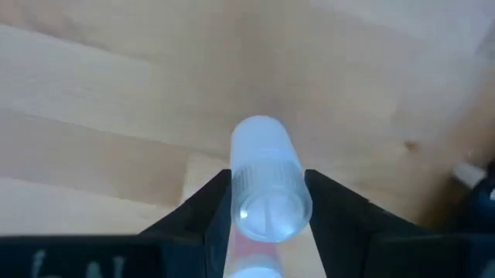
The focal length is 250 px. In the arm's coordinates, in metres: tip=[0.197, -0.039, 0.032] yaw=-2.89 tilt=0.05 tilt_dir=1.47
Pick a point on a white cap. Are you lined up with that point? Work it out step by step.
White cap: pixel (266, 205)
Spot straight below the gripper: (270, 179)
Offset right in the picture ≈ -0.002 m
Offset up in the picture ≈ 0.003 m
Picture right, in the arm's axes = (cos(yaw), sin(yaw)) = (cos(-2.89), sin(-2.89)) = (-0.969, -0.249)
Picture up, in the arm's axes = (-sin(yaw), cos(yaw)) = (0.249, -0.969)
Move = offset right · picture right + offset up · picture up = -0.002 · (-0.969, -0.249) + 0.003 · (0.249, -0.969) = (0.003, -0.002) m
New position = tip + move = (0.197, -0.039) + (0.003, -0.002) = (0.200, -0.041) m
Distance to move = √(0.003² + (-0.002)²) = 0.004 m
Lined up (within 0.02 m)? 0.004 < 0.02, so yes
